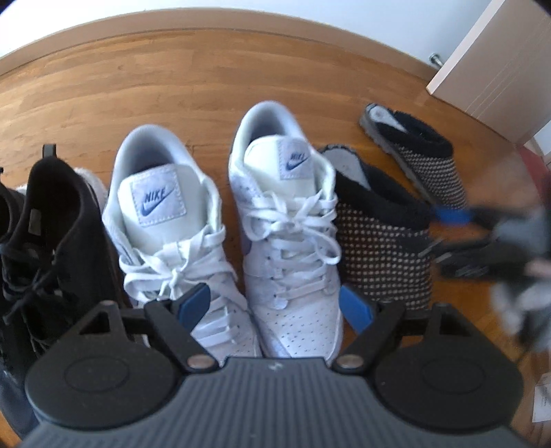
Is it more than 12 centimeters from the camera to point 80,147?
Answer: yes
